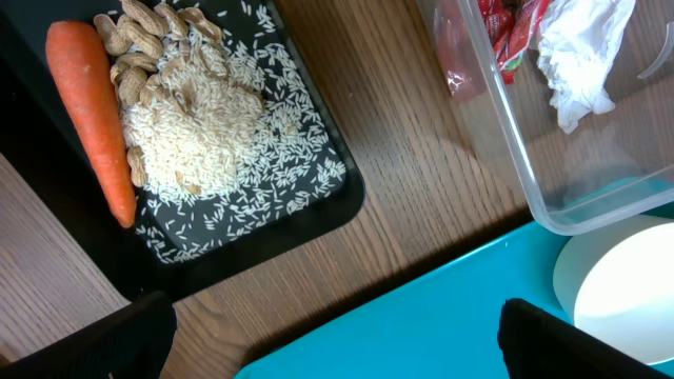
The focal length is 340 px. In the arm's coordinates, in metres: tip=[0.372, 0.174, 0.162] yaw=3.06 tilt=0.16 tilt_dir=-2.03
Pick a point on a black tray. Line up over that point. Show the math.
Black tray: pixel (328, 200)
Going straight down, the gripper lands at: (324, 168)
Gap right in the picture ≈ 0.002 m
Gap up in the picture ≈ -0.025 m
Picture right, in the arm's axes = (cos(yaw), sin(yaw)) = (cos(3.06), sin(3.06)) = (-0.997, 0.082)
Picture up, in the arm's axes = (-sin(yaw), cos(yaw)) = (-0.082, -0.997)
Move = gap right × picture right + gap up × picture up = 0.002 × (-0.997, 0.082) + (-0.025) × (-0.082, -0.997) = (0.000, 0.025) m
New position = tip + move = (0.372, 0.174) + (0.000, 0.025) = (0.372, 0.199) m
Length of the move = √(0.000² + 0.025²) = 0.025 m
Already lined up (within 0.02 m)? 0.025 ≥ 0.02, so no
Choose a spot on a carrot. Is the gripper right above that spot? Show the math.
Carrot: pixel (94, 116)
Going straight down, the gripper lands at: (324, 168)
Gap right in the picture ≈ -0.145 m
Gap up in the picture ≈ 0.039 m
Picture right, in the arm's axes = (cos(yaw), sin(yaw)) = (cos(3.06), sin(3.06)) = (-0.997, 0.082)
Picture up, in the arm's axes = (-sin(yaw), cos(yaw)) = (-0.082, -0.997)
Move = gap right × picture right + gap up × picture up = -0.145 × (-0.997, 0.082) + 0.039 × (-0.082, -0.997) = (0.141, -0.051) m
New position = tip + move = (0.372, 0.174) + (0.141, -0.051) = (0.513, 0.123) m
Length of the move = √(0.141² + (-0.051)²) = 0.150 m
Lined up (within 0.02 m)? 0.150 ≥ 0.02, so no
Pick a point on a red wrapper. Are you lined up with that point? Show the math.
Red wrapper: pixel (503, 31)
Going straight down, the gripper lands at: (324, 168)
Gap right in the picture ≈ 0.109 m
Gap up in the picture ≈ 0.093 m
Picture right, in the arm's axes = (cos(yaw), sin(yaw)) = (cos(3.06), sin(3.06)) = (-0.997, 0.082)
Picture up, in the arm's axes = (-sin(yaw), cos(yaw)) = (-0.082, -0.997)
Move = gap right × picture right + gap up × picture up = 0.109 × (-0.997, 0.082) + 0.093 × (-0.082, -0.997) = (-0.116, -0.084) m
New position = tip + move = (0.372, 0.174) + (-0.116, -0.084) = (0.256, 0.090) m
Length of the move = √((-0.116)² + (-0.084)²) = 0.143 m
Lined up (within 0.02 m)? 0.143 ≥ 0.02, so no
